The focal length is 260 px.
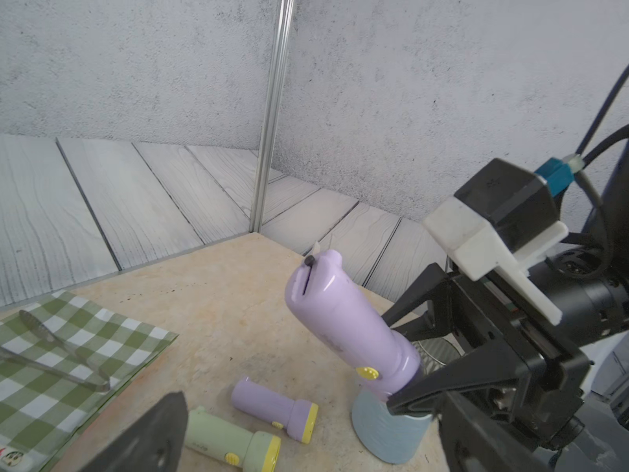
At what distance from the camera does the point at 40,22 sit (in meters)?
0.369

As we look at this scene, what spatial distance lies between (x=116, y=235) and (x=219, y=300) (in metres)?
0.245

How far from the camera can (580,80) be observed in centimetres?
53.7

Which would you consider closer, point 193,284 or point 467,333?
point 467,333

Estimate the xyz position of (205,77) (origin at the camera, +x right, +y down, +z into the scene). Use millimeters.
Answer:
(-252, -338, 615)

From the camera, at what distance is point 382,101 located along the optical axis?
0.697 meters

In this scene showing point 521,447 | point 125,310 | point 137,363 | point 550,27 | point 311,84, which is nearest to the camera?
point 521,447

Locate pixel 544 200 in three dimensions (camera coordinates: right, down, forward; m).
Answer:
(0.095, -0.014, 0.114)

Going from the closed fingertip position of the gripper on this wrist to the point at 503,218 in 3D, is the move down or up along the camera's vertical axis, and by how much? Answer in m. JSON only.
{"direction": "up", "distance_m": 0.062}

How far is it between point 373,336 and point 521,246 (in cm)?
8.3

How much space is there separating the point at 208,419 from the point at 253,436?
0.059 m

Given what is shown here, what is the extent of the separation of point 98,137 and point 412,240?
2.395ft

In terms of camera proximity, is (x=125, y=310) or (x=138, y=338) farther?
(x=125, y=310)

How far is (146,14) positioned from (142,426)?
2.073 ft

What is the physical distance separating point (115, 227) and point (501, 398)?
2.096 feet

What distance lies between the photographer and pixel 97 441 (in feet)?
0.906

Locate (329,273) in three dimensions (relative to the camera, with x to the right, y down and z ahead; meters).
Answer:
(0.008, 0.019, 0.137)

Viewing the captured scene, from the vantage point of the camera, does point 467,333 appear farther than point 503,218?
Yes

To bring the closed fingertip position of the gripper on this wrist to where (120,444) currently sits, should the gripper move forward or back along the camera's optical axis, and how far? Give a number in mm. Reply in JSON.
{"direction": "back", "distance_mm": 29}

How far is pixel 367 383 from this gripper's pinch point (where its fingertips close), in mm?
86

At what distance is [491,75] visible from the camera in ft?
1.945

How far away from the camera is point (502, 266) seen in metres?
0.128

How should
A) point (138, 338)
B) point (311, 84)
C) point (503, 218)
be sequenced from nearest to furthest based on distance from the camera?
point (503, 218), point (138, 338), point (311, 84)

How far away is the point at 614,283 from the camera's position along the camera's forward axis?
16.3 cm

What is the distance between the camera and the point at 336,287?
0.136 meters

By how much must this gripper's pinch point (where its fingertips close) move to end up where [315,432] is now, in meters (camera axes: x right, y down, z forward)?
(0.004, 0.203, 0.264)

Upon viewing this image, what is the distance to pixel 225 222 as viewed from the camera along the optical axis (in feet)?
2.631
